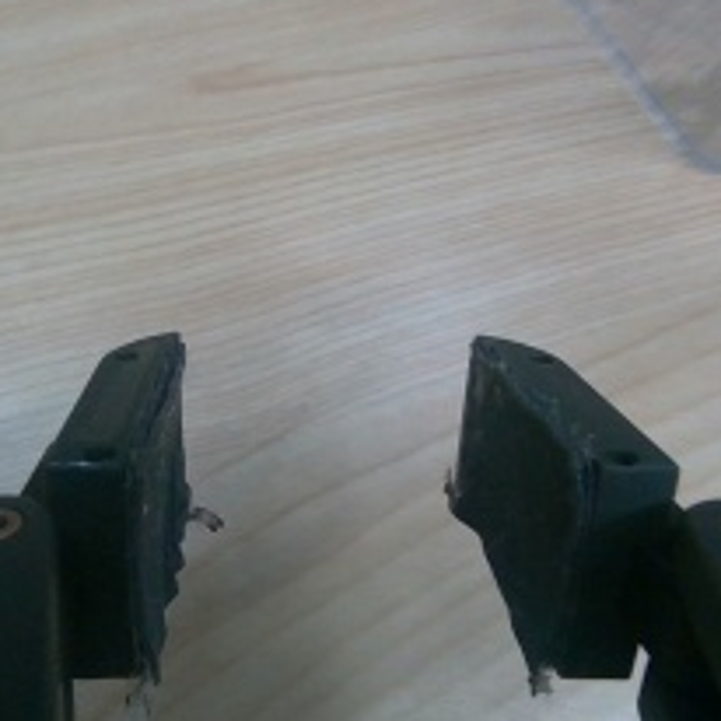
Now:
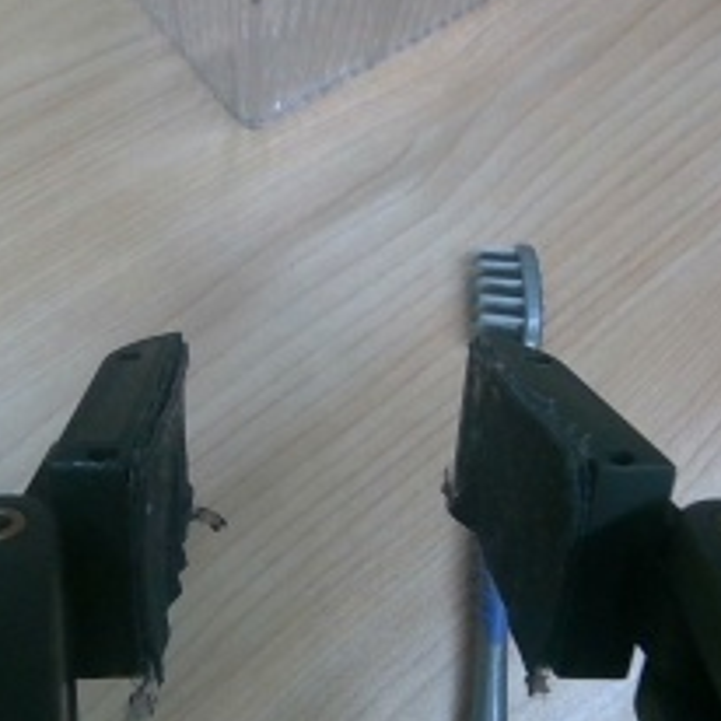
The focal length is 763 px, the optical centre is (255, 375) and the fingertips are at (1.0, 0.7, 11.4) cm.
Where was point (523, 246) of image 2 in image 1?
out of view
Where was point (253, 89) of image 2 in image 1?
[713, 134]
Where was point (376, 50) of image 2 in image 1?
out of view
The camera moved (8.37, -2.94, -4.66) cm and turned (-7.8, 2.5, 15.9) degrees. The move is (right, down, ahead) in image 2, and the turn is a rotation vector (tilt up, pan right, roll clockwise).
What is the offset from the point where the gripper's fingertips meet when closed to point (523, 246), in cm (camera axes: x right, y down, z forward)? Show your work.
Same point in image 1: out of view, so can't triangulate
Estimated depth ≈ 20.8 cm
Right of the camera = (x - centre x) × depth / focal length = (523 - 255) × 20.8 / 763 = 7.3 cm
Down from the camera = (y - centre y) × depth / focal length = (246 - 375) × 20.8 / 763 = -3.5 cm
Offset = (right, down, depth) - fingertips = (7.3, -3.5, 20.8) - (1.0, 0.7, 11.4) = (6.3, -4.2, 9.4) cm
Is that point where the fingertips would close? no
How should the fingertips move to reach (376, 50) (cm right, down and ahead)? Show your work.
Same point in image 1: out of view, so can't triangulate
Estimated depth ≈ 23.1 cm
Right of the camera = (x - centre x) × depth / focal length = (376 - 255) × 23.1 / 763 = 3.7 cm
Down from the camera = (y - centre y) × depth / focal length = (50 - 375) × 23.1 / 763 = -9.8 cm
Offset = (right, down, depth) - fingertips = (3.7, -9.8, 23.1) - (1.0, 0.7, 11.4) = (2.7, -10.5, 11.7) cm
Is that point where the fingertips would close? no
